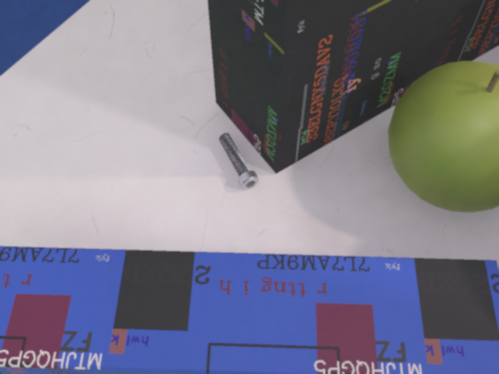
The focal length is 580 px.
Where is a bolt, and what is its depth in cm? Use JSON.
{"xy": [238, 163], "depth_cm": 27.3}
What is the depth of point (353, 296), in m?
0.20
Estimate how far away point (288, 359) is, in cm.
19.3
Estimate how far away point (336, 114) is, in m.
0.27
